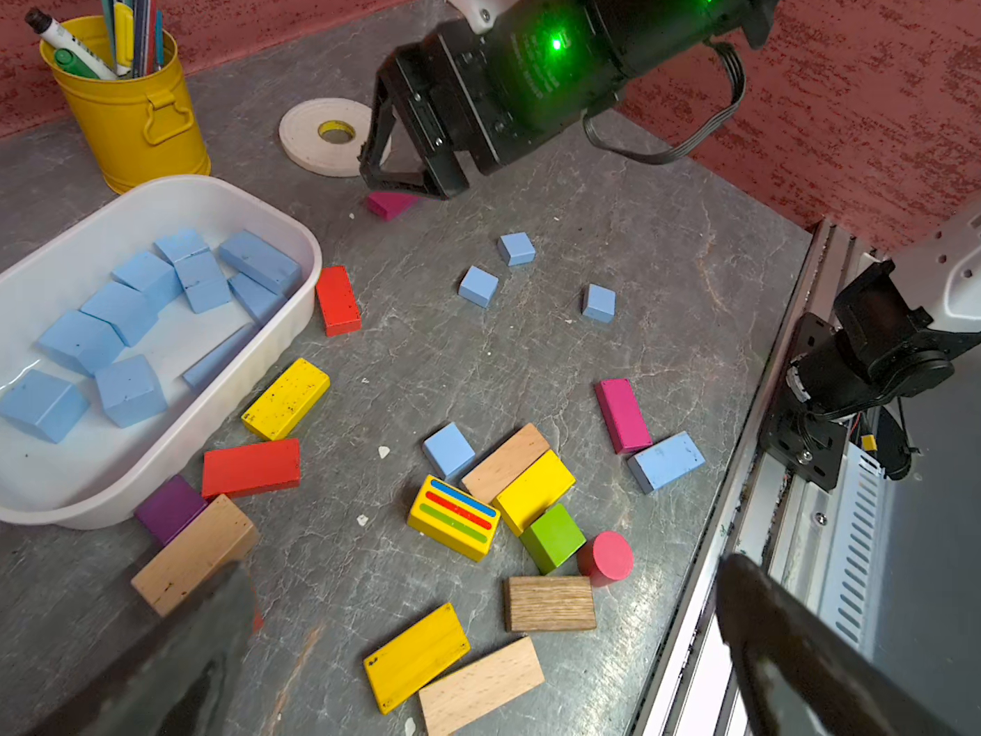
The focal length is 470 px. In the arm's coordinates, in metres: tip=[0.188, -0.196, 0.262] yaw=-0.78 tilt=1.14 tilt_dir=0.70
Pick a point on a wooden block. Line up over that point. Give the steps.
Wooden block: at (218, 539)
Going straight down, the gripper lands at: (407, 661)
Gap right in the image ≈ -0.119 m
Gap up in the image ≈ 0.054 m
Image right, in the arm's axes = (cos(yaw), sin(yaw)) = (cos(-0.78), sin(-0.78)) = (0.711, -0.703)
Image up, in the arm's axes = (-sin(yaw), cos(yaw)) = (0.703, 0.711)
Move = gap right × image right + gap up × image up = -0.119 × (0.711, -0.703) + 0.054 × (0.703, 0.711) = (-0.047, 0.122) m
Target = tip + move = (0.188, -0.196) + (-0.047, 0.122) = (0.141, -0.074) m
Distance to move = √((-0.047)² + 0.122²) = 0.131 m
Lined up before the move (within 0.02 m)? 0.131 ≥ 0.02, so no
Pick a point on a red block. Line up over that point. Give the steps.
Red block: at (260, 467)
Going straight down, the gripper lands at: (407, 661)
Gap right in the image ≈ -0.110 m
Gap up in the image ≈ 0.102 m
Image right, in the arm's axes = (cos(yaw), sin(yaw)) = (cos(-0.78), sin(-0.78)) = (0.711, -0.703)
Image up, in the arm's axes = (-sin(yaw), cos(yaw)) = (0.703, 0.711)
Move = gap right × image right + gap up × image up = -0.110 × (0.711, -0.703) + 0.102 × (0.703, 0.711) = (-0.007, 0.150) m
Target = tip + move = (0.188, -0.196) + (-0.007, 0.150) = (0.181, -0.046) m
Distance to move = √((-0.007)² + 0.150²) = 0.150 m
Lined up before the move (within 0.02 m)? 0.150 ≥ 0.02, so no
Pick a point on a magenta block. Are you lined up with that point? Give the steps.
Magenta block: at (626, 427)
Going straight down, the gripper lands at: (407, 661)
Gap right in the image ≈ 0.171 m
Gap up in the image ≈ 0.155 m
Image right, in the arm's axes = (cos(yaw), sin(yaw)) = (cos(-0.78), sin(-0.78)) = (0.711, -0.703)
Image up, in the arm's axes = (-sin(yaw), cos(yaw)) = (0.703, 0.711)
Move = gap right × image right + gap up × image up = 0.171 × (0.711, -0.703) + 0.155 × (0.703, 0.711) = (0.231, -0.010) m
Target = tip + move = (0.188, -0.196) + (0.231, -0.010) = (0.419, -0.206) m
Distance to move = √(0.231² + (-0.010)²) = 0.231 m
Lined up (within 0.02 m)? 0.231 ≥ 0.02, so no
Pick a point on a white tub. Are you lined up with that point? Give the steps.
White tub: at (28, 467)
Going straight down, the gripper lands at: (407, 661)
Gap right in the image ≈ -0.254 m
Gap up in the image ≈ 0.096 m
Image right, in the arm's axes = (cos(yaw), sin(yaw)) = (cos(-0.78), sin(-0.78)) = (0.711, -0.703)
Image up, in the arm's axes = (-sin(yaw), cos(yaw)) = (0.703, 0.711)
Move = gap right × image right + gap up × image up = -0.254 × (0.711, -0.703) + 0.096 × (0.703, 0.711) = (-0.113, 0.247) m
Target = tip + move = (0.188, -0.196) + (-0.113, 0.247) = (0.075, 0.051) m
Distance to move = √((-0.113)² + 0.247²) = 0.272 m
Lined up (within 0.02 m)? 0.272 ≥ 0.02, so no
